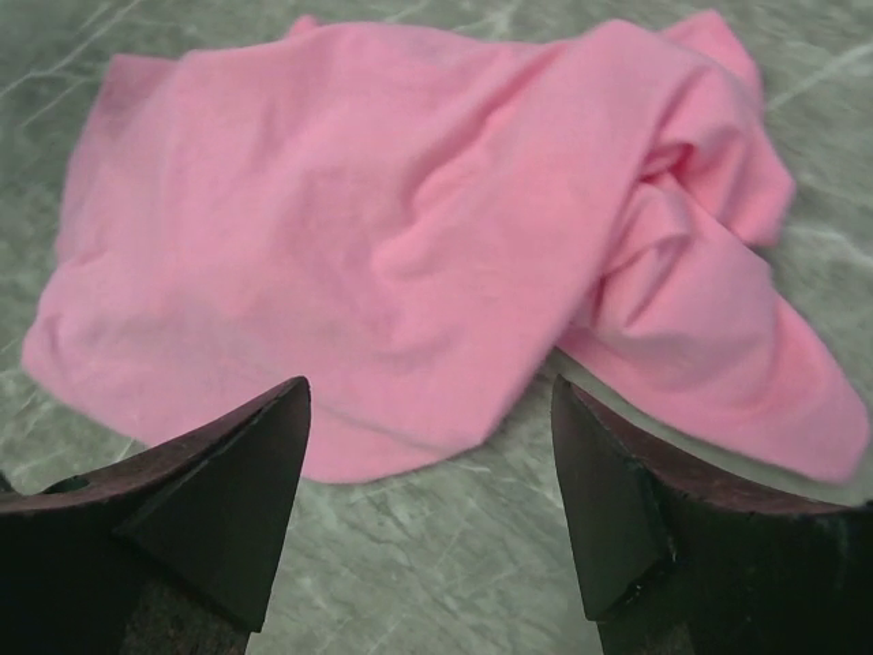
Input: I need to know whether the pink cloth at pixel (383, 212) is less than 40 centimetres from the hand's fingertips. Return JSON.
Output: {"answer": true}
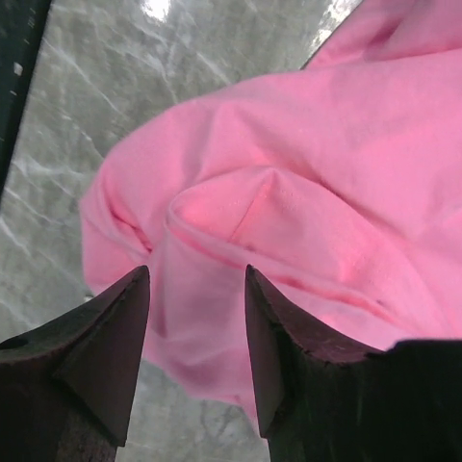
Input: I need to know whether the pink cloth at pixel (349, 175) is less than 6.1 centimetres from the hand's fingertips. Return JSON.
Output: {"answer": false}
